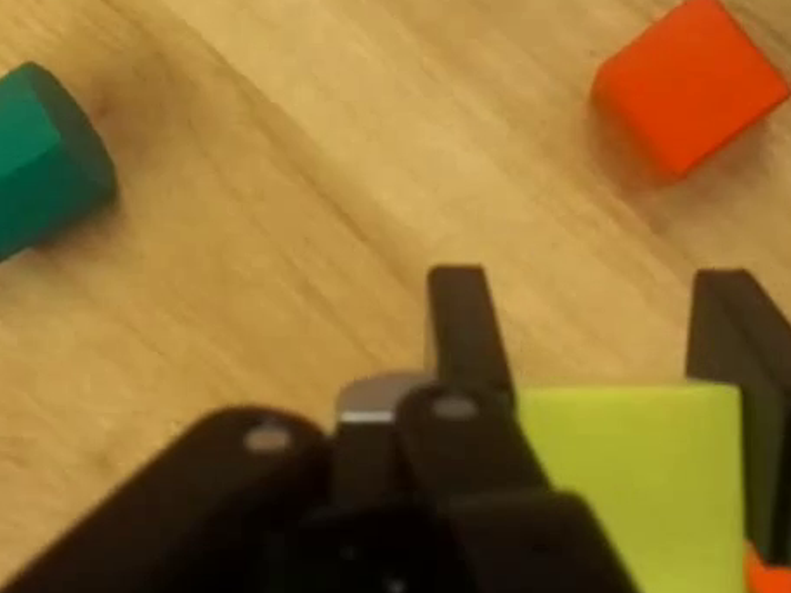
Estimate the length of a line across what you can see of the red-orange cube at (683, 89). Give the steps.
True size ≈ 3.4 cm
Endpoints: (639, 33), (728, 146)
Size in the image = √((728 − 639)² + (146 − 33)²) = 144 px
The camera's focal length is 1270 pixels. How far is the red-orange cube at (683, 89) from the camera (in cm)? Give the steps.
Distance from the camera = focal length × true size ÷ size in the image = 1270 × 3.4 ÷ 144 = 30.0 cm
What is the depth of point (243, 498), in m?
0.11
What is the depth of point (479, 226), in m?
0.33
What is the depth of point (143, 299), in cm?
33.8
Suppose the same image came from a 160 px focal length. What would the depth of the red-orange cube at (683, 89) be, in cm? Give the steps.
Distance from the camera = focal length × true size ÷ size in the image = 160 × 3.4 ÷ 144 = 3.8 cm
